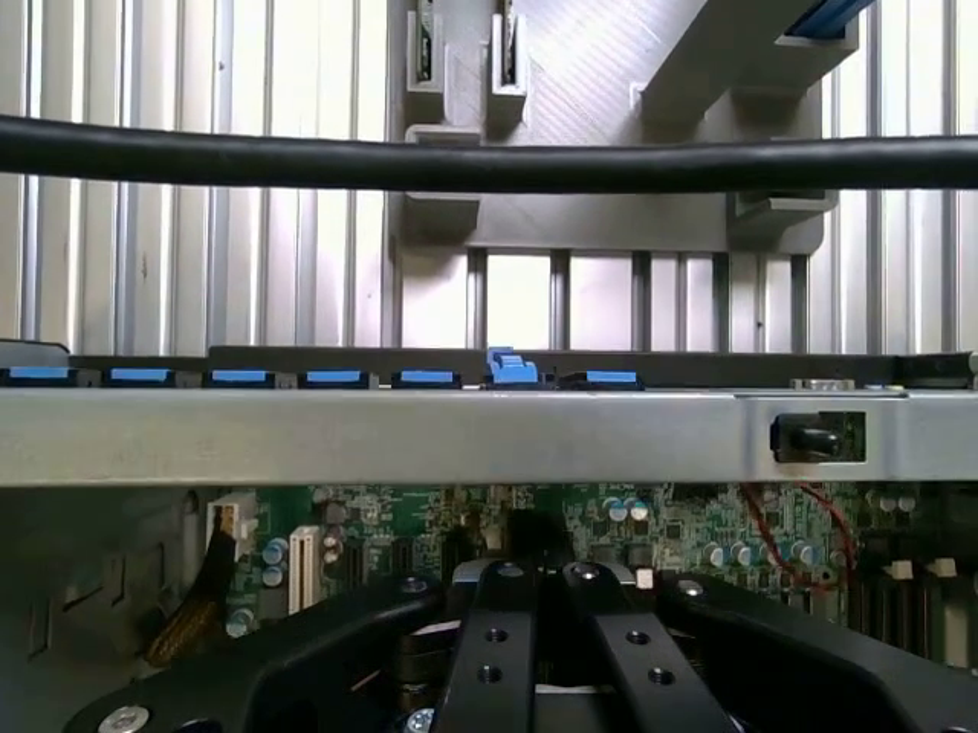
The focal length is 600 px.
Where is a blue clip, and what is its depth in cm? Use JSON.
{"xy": [508, 367], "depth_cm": 14.3}
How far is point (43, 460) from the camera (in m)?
0.10
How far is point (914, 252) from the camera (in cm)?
30.2
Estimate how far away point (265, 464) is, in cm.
10.5
